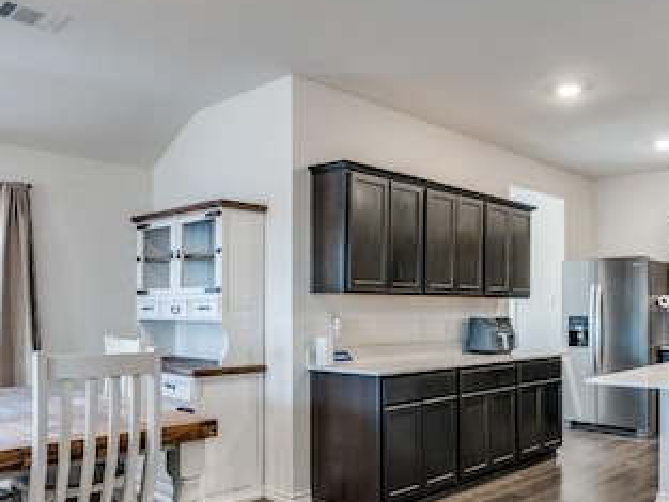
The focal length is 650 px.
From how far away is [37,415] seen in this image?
7.57 ft

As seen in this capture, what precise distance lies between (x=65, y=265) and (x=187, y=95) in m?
1.68

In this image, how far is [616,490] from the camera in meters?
4.31

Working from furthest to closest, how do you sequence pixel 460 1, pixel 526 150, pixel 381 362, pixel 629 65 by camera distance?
pixel 526 150, pixel 381 362, pixel 629 65, pixel 460 1

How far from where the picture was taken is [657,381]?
3.30 m

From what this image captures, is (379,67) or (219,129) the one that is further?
(219,129)

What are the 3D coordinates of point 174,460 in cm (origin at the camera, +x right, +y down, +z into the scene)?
(-68, 90, 280)

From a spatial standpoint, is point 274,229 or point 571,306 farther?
point 571,306

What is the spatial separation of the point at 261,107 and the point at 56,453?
286cm

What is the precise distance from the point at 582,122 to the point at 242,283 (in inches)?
120

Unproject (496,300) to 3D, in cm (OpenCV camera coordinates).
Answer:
(153, 47, 598)

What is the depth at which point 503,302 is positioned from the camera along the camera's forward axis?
6094mm

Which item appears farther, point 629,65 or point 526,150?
point 526,150

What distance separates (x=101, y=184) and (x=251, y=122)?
5.20 feet

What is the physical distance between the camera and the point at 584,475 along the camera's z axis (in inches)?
186

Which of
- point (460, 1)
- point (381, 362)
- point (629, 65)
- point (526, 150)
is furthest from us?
point (526, 150)

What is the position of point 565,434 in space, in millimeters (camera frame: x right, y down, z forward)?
(2338, 1856, 6267)

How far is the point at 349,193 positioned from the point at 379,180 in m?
0.31

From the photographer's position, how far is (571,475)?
4739 mm

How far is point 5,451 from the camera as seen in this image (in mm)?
2343

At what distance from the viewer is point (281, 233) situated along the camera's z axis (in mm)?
4424

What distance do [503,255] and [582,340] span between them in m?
1.71

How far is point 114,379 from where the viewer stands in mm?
2499
